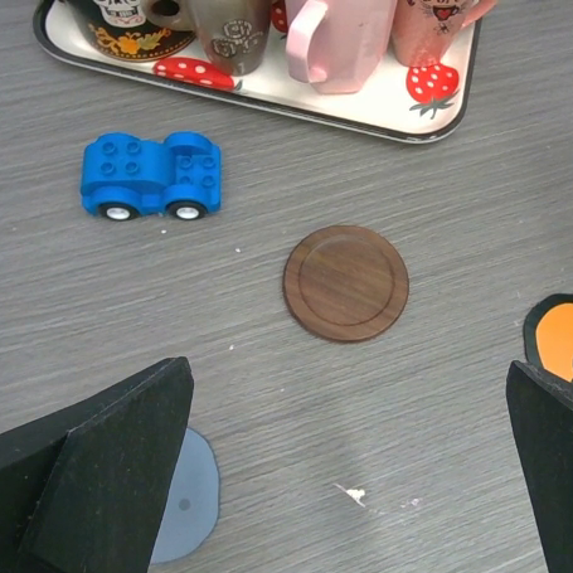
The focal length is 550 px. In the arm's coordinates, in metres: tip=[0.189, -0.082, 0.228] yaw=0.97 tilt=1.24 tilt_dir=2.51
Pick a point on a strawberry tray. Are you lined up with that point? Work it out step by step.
Strawberry tray: at (392, 112)
Where the gripper would land if lowered vertically: (321, 453)
Offset right in the image ≈ 0.051 m
Offset up in the image ≈ 0.271 m
Image right, in the arm's axes = (cos(yaw), sin(yaw)) = (cos(0.97), sin(0.97)) = (0.565, 0.825)
Image up, in the arm's axes = (-sin(yaw), cos(yaw)) = (-0.825, 0.565)
Move = offset right × image right + offset up × image up = 0.051 × (0.565, 0.825) + 0.271 × (-0.825, 0.565) = (-0.195, 0.195) m
New position = tip + move = (0.189, -0.082) + (-0.195, 0.195) = (-0.006, 0.113) m
Length of the move = √((-0.195)² + 0.195²) = 0.276 m
Lined up (within 0.02 m)? 0.276 ≥ 0.02, so no
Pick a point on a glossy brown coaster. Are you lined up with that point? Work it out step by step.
Glossy brown coaster: at (344, 273)
Where the gripper would land if lowered vertically: (321, 453)
Offset right in the image ≈ 0.013 m
Offset up in the image ≈ 0.125 m
Image right, in the arm's axes = (cos(yaw), sin(yaw)) = (cos(0.97), sin(0.97)) = (0.565, 0.825)
Image up, in the arm's axes = (-sin(yaw), cos(yaw)) = (-0.825, 0.565)
Move = offset right × image right + offset up × image up = 0.013 × (0.565, 0.825) + 0.125 × (-0.825, 0.565) = (-0.096, 0.081) m
New position = tip + move = (0.189, -0.082) + (-0.096, 0.081) = (0.093, -0.001) m
Length of the move = √((-0.096)² + 0.081²) = 0.126 m
Lined up (within 0.02 m)? 0.126 ≥ 0.02, so no
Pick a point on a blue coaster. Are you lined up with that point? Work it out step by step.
Blue coaster: at (192, 509)
Where the gripper would land if lowered vertically: (321, 453)
Offset right in the image ≈ -0.079 m
Offset up in the image ≈ -0.035 m
Image right, in the arm's axes = (cos(yaw), sin(yaw)) = (cos(0.97), sin(0.97)) = (0.565, 0.825)
Image up, in the arm's axes = (-sin(yaw), cos(yaw)) = (-0.825, 0.565)
Move = offset right × image right + offset up × image up = -0.079 × (0.565, 0.825) + (-0.035) × (-0.825, 0.565) = (-0.016, -0.085) m
New position = tip + move = (0.189, -0.082) + (-0.016, -0.085) = (0.173, -0.167) m
Length of the move = √((-0.016)² + (-0.085)²) = 0.086 m
Lined up (within 0.02 m)? 0.086 ≥ 0.02, so no
